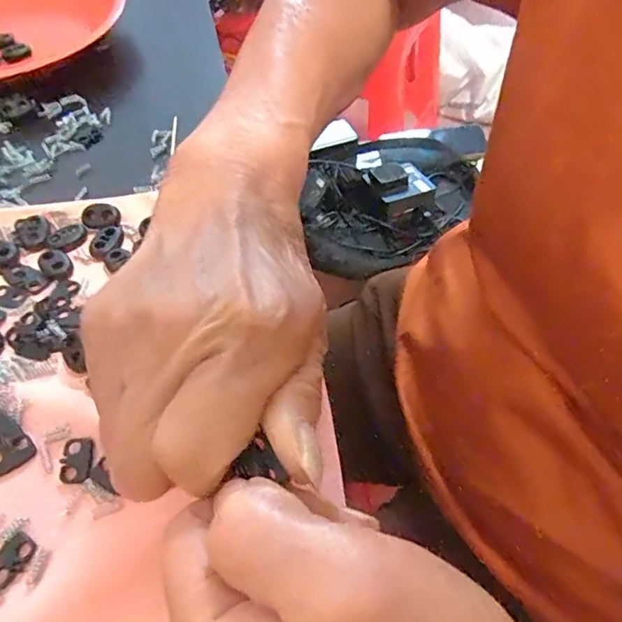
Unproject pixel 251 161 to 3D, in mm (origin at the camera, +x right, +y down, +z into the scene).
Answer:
(-23, -59, 205)

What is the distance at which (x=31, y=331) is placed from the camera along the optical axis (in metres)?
0.251

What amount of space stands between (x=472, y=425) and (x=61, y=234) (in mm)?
270

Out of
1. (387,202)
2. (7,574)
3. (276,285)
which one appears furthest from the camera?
(387,202)

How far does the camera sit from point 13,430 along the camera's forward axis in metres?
0.219

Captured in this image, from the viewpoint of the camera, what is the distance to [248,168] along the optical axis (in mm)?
203

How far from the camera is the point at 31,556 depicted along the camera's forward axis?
0.191 meters

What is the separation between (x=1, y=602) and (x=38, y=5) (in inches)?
18.22

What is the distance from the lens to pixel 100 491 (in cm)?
20.5

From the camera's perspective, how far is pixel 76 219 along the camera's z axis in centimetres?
29.1

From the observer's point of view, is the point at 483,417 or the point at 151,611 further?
the point at 483,417

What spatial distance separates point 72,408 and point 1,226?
129 mm

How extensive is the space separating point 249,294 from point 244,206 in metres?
0.047

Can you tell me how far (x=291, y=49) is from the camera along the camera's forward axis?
24.7 centimetres

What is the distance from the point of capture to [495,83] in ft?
4.901

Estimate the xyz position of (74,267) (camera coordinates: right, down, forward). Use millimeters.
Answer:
(-125, -23, 275)

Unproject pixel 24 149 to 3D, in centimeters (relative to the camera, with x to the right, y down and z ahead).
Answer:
(-18.8, -10.6, 34.2)

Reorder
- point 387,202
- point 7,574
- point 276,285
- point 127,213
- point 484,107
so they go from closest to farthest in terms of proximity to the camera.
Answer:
point 276,285
point 7,574
point 127,213
point 387,202
point 484,107

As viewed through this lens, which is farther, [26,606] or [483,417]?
[483,417]

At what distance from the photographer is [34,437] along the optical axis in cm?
21.7

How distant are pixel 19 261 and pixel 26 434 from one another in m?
0.106

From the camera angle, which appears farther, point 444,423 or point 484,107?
point 484,107

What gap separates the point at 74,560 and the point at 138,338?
0.310ft
